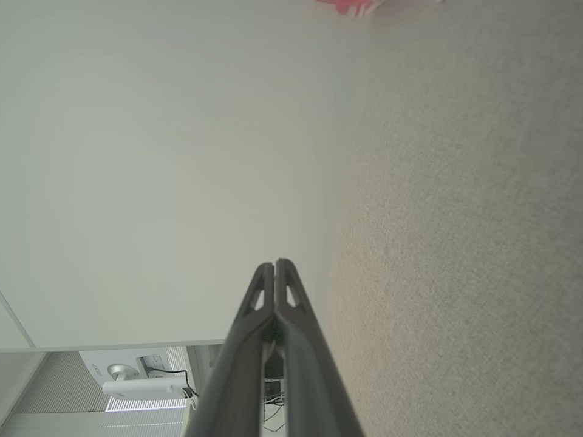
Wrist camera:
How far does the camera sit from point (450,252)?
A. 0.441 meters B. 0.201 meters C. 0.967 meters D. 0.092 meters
B. 0.201 meters
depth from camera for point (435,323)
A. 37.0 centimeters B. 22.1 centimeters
B. 22.1 centimeters
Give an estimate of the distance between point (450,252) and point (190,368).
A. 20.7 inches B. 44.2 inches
B. 44.2 inches
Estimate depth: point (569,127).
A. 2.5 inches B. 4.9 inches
B. 4.9 inches
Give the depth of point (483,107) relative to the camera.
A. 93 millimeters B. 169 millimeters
B. 169 millimeters
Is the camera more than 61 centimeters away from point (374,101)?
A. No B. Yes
A. No
